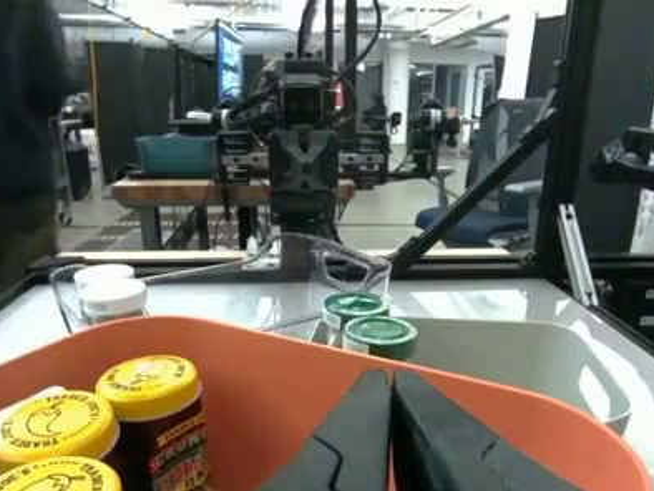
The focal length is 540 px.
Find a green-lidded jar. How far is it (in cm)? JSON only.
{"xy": [379, 334], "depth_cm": 31.2}
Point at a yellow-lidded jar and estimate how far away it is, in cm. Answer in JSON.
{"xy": [62, 423], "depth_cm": 23.3}
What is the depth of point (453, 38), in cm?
384.5
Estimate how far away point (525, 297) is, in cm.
71.9
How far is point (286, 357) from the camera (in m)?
0.292
